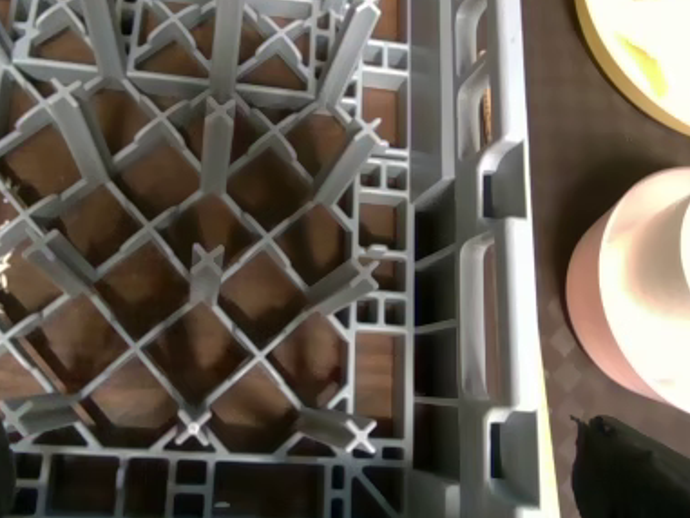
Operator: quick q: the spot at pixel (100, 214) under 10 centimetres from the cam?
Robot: no
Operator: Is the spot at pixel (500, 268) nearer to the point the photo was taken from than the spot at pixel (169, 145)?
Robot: yes
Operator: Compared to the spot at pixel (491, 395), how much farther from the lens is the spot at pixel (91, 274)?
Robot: Close to 3.7 centimetres.
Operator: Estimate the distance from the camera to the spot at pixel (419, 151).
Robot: 29.2 centimetres from the camera.
